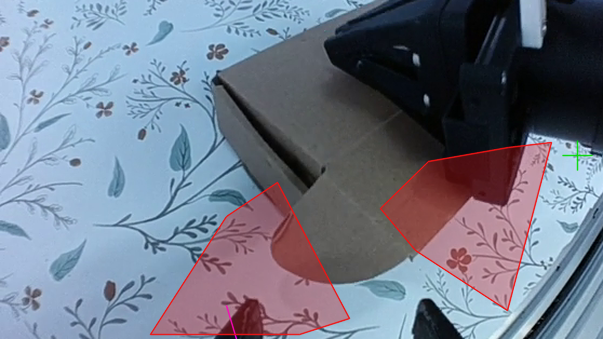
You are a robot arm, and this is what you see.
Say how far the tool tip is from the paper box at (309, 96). 10.8 centimetres
